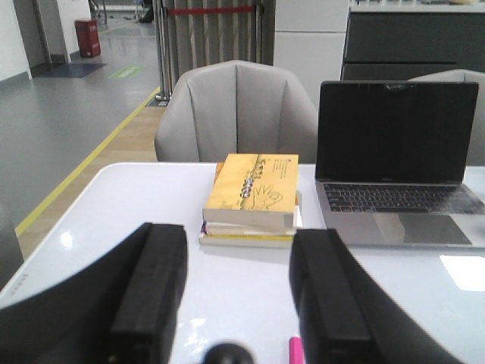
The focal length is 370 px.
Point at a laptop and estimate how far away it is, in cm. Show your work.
Pixel: (395, 136)
Edges: (316, 164), (464, 164)
Apparent size = 464 - 316 = 148 px
Real size ≈ 29.7 cm
Depth = focal length · real size / apparent size = 370 · 29.7 / 148 = 74.2 cm
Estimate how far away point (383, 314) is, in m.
0.078
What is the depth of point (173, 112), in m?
1.035
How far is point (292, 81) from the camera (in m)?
1.101
